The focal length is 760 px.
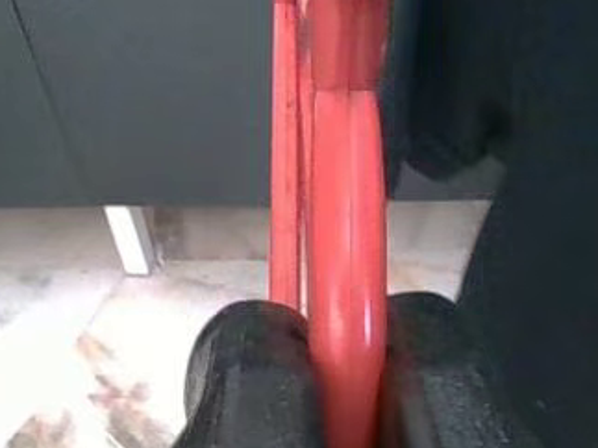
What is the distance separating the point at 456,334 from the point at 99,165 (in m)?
0.85

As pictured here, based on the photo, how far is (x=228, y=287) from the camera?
108.7 centimetres

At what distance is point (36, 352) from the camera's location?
1034 millimetres

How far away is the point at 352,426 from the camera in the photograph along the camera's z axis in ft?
0.26

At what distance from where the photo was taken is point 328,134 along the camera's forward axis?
0.09 meters

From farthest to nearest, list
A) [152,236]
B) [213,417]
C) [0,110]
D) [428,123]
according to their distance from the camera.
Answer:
[152,236]
[0,110]
[428,123]
[213,417]

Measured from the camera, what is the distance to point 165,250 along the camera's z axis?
1.16 metres

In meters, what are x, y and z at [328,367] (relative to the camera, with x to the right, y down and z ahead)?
(0.003, 0.015, 0.079)

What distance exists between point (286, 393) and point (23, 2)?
77.7 cm

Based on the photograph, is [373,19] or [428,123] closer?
[373,19]

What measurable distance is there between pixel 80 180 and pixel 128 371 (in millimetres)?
268

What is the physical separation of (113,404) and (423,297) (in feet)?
3.06

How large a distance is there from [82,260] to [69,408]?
0.895 feet

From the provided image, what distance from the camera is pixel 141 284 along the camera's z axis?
3.641 ft

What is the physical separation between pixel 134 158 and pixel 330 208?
824 millimetres

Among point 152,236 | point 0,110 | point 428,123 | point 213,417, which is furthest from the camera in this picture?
point 152,236

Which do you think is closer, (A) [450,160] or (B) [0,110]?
(A) [450,160]

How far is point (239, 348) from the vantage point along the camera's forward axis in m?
0.08

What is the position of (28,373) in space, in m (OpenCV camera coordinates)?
(-0.374, 0.206, 1.008)

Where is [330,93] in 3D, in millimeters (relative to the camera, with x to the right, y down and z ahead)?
(4, -15, 89)

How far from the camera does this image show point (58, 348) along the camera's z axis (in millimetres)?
1035

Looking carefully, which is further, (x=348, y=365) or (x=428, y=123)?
(x=428, y=123)

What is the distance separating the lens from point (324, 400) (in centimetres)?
7.9
